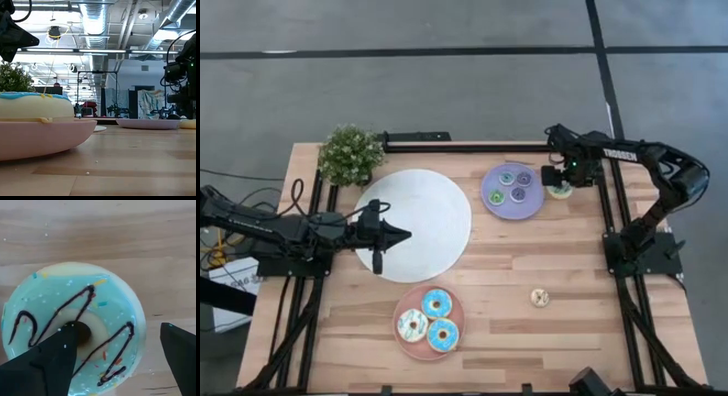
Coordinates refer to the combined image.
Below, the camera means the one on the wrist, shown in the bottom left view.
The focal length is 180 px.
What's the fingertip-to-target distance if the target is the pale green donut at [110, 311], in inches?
1
